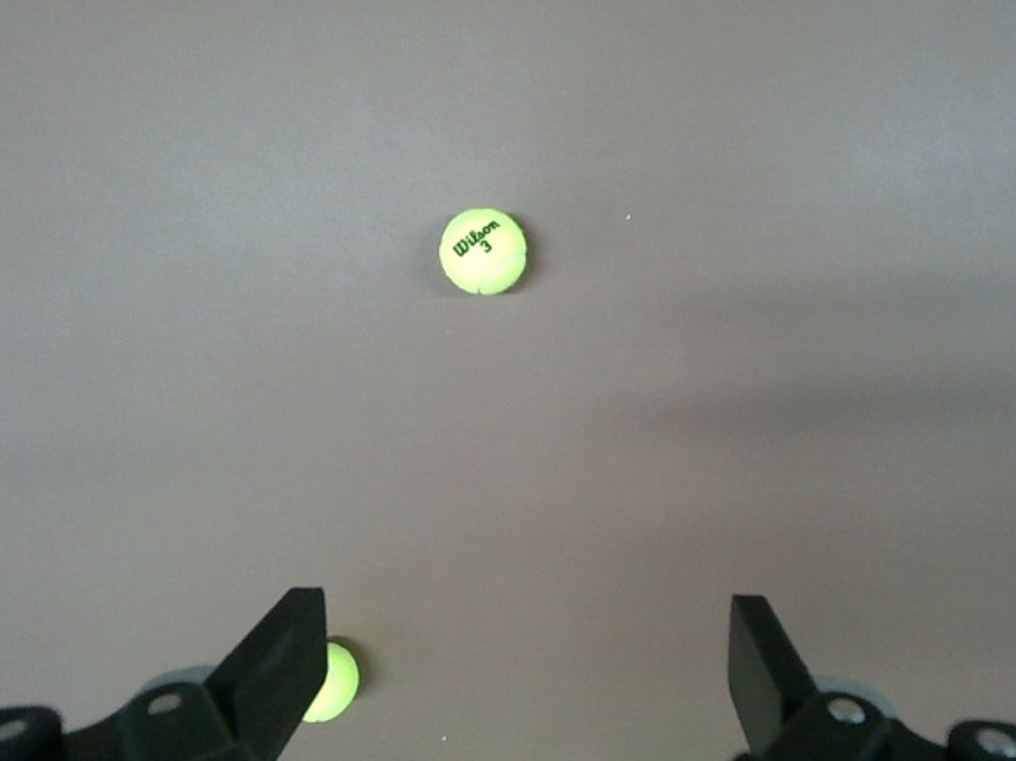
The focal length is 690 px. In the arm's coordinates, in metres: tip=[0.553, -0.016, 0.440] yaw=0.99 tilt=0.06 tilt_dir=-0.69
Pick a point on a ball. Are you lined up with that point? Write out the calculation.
Ball: pixel (482, 243)
Where the gripper would land: (563, 370)
Offset right in the picture ~ -0.059 m
Offset up in the picture ~ 0.108 m
Picture right, in the arm's axes = (cos(yaw), sin(yaw)) = (cos(0.99), sin(0.99)) = (0.549, 0.836)
Picture up, in the arm's axes = (-sin(yaw), cos(yaw)) = (-0.836, 0.549)
Move = offset right * picture right + offset up * picture up = -0.059 * (0.549, 0.836) + 0.108 * (-0.836, 0.549) = (-0.123, 0.010) m
Target = tip + move = (0.553, -0.016) + (-0.123, 0.010) = (0.430, -0.006) m
Length of the move = sqrt((-0.123)**2 + 0.010**2) = 0.123 m
Lined up (within 0.02 m)? 0.123 >= 0.02, so no
